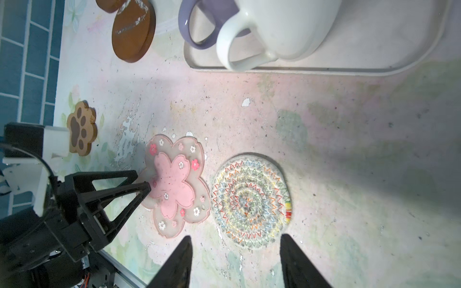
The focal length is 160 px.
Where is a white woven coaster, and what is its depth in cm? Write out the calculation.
Pixel: (249, 199)
Endpoints: (213, 214), (288, 188)
Size in pixels = sqrt((288 - 213)^2 + (214 - 188)^2) = 79 px
True size: about 10.3 cm
Distance = focal length * true size / size in pixels = 160 * 10.3 / 79 = 20.9 cm
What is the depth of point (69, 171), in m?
0.400
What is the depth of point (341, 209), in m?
0.161
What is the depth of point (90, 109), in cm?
35.2
